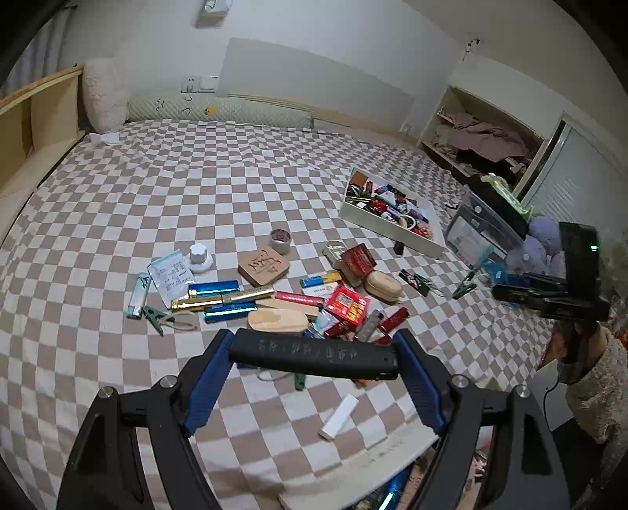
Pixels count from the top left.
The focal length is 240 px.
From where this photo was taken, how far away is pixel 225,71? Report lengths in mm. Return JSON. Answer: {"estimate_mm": 775}
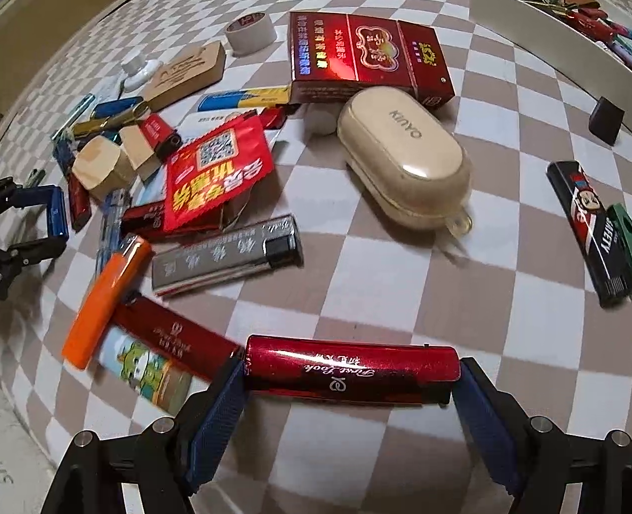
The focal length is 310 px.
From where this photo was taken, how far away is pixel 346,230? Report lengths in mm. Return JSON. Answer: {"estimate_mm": 141}
